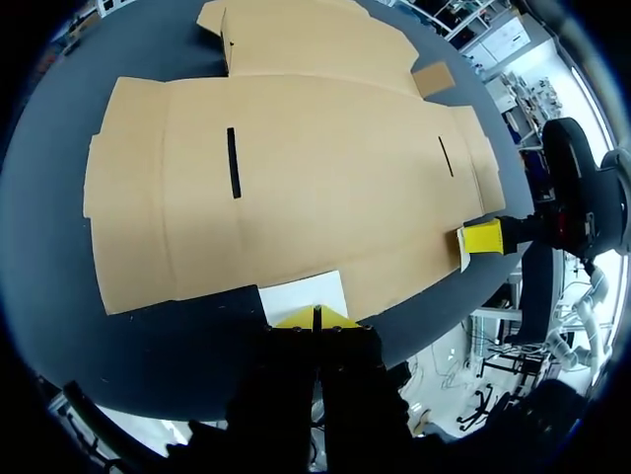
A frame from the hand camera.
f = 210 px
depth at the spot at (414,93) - 0.173m
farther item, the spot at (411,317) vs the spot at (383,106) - The spot at (383,106)
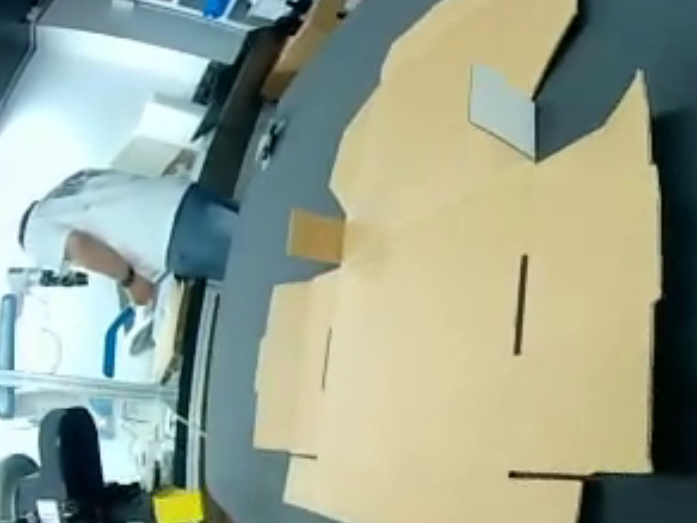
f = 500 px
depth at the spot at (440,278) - 0.259m
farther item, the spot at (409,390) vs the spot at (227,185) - The spot at (227,185)
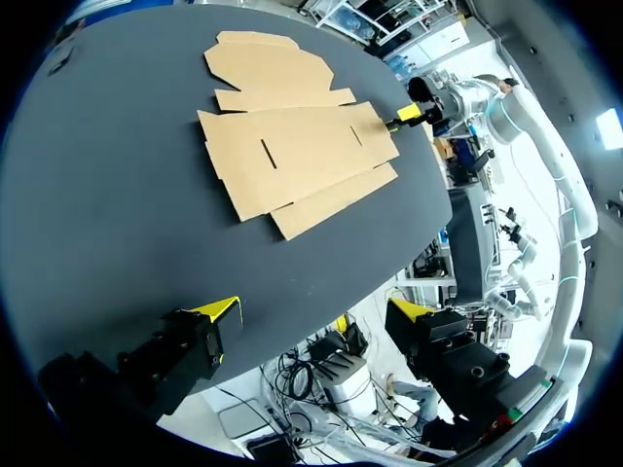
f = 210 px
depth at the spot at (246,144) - 0.221m
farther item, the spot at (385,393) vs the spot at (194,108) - The spot at (385,393)
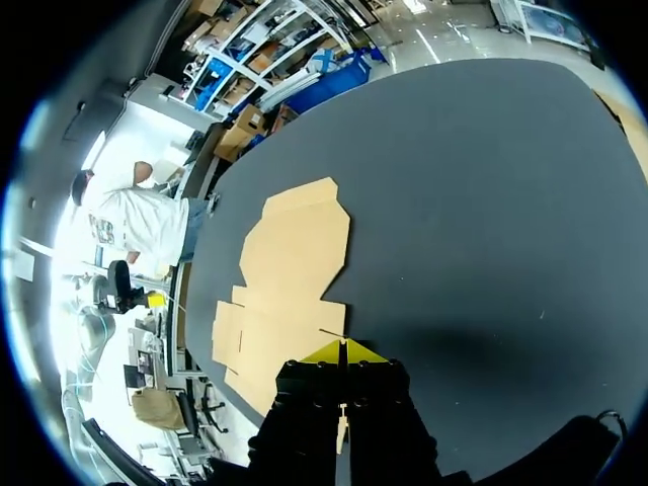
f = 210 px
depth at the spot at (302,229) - 0.324m
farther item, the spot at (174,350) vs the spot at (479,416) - The spot at (174,350)
